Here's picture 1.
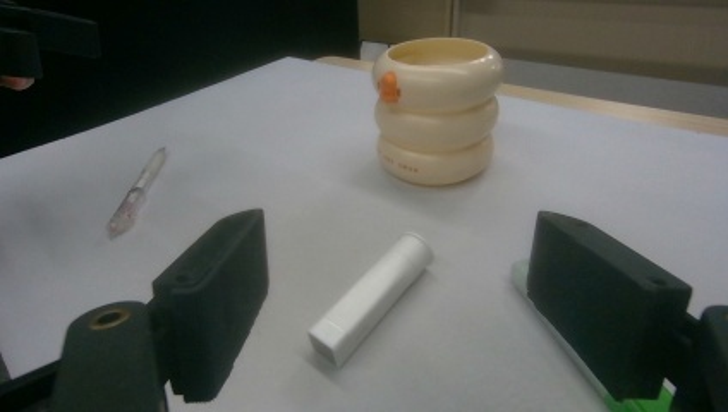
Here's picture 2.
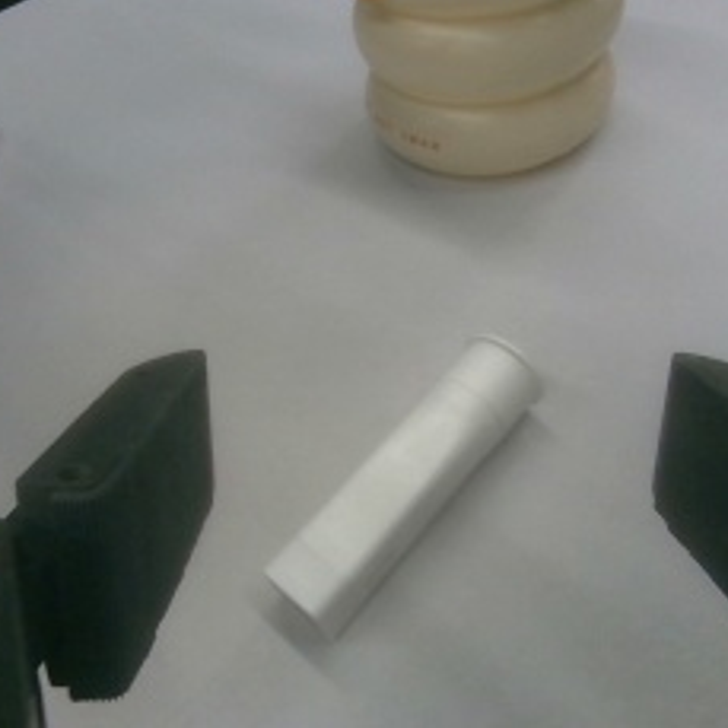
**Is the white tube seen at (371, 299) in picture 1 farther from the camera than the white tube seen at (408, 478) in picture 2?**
yes

